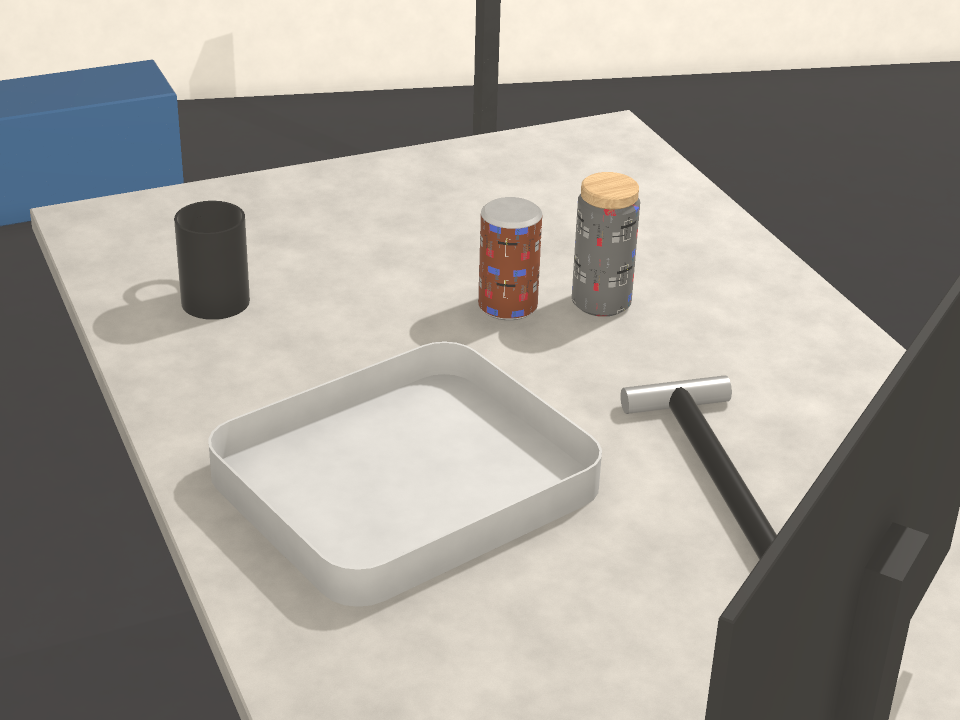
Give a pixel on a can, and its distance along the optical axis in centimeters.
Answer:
(509, 258), 180.6 centimeters

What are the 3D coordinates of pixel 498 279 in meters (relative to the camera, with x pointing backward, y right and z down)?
(-1.823, 0.020, -0.087)

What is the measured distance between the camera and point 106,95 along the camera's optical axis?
3.47 metres

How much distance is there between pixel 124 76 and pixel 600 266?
6.545 ft

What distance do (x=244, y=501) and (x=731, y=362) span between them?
55.8 centimetres

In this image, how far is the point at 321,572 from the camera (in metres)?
1.46

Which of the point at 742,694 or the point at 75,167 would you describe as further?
the point at 75,167

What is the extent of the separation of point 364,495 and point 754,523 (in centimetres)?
36.1

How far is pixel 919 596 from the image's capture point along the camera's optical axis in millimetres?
1343

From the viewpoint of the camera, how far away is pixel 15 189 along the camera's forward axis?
3.45m

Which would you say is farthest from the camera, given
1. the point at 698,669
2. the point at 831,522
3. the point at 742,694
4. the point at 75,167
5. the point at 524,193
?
the point at 75,167

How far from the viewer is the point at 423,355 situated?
5.692ft

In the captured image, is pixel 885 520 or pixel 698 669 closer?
pixel 885 520

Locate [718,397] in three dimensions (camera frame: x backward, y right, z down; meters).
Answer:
(-1.717, 0.242, 0.038)

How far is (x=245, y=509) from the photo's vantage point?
154.9 centimetres

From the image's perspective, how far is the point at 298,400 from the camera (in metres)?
1.65

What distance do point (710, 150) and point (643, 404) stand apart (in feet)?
7.42

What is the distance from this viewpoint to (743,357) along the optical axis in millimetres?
1804

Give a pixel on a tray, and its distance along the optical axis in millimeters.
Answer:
(402, 470), 1617 millimeters
